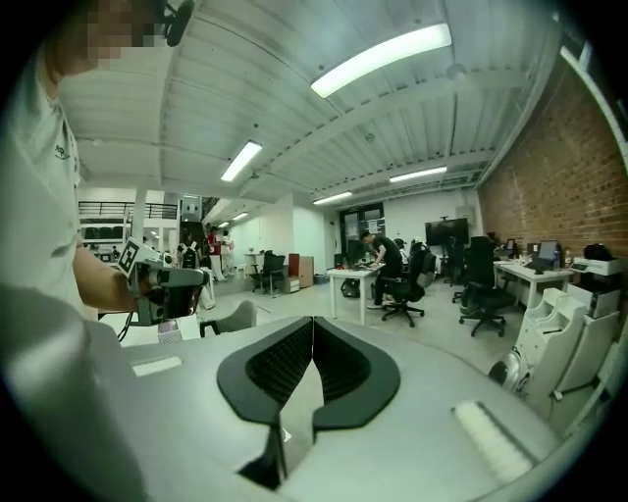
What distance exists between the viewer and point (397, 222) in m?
4.36

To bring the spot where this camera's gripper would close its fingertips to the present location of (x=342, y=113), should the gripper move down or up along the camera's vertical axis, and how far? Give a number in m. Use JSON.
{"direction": "up", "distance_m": 1.777}

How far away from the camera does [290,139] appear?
2.06m

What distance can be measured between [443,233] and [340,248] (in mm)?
3399

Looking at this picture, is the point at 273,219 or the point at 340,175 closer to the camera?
the point at 340,175

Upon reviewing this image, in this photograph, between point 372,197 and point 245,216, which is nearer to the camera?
point 372,197

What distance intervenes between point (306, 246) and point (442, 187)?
4285mm

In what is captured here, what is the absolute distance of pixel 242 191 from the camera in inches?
140.00

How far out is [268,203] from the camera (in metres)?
4.51

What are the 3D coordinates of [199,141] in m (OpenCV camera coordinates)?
(-1.795, -1.609, 1.678)

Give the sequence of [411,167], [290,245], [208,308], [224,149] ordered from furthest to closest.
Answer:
[290,245] → [411,167] → [208,308] → [224,149]

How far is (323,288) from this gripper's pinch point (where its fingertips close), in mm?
3931

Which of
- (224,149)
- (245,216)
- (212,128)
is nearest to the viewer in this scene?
(212,128)

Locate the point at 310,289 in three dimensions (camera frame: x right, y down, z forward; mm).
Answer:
(-110, 1188, 3793)

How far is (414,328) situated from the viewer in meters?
1.57

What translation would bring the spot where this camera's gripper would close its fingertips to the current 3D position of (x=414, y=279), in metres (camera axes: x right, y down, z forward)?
(1.298, 0.405, 1.573)

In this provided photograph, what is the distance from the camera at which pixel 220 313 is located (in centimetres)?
228.2

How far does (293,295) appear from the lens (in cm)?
335.2

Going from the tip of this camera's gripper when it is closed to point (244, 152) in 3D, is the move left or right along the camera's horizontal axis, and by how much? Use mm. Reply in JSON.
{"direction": "left", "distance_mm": 927}

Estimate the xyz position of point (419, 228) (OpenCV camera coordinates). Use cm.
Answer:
(316.6, -47.5, 392.6)

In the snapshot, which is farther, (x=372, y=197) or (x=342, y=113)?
(x=372, y=197)

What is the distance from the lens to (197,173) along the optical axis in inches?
99.15

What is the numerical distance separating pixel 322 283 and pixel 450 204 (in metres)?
4.44

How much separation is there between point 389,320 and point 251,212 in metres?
5.62

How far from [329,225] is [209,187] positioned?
12.696ft

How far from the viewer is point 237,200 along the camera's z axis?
13.094 feet

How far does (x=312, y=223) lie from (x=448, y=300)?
401.7cm
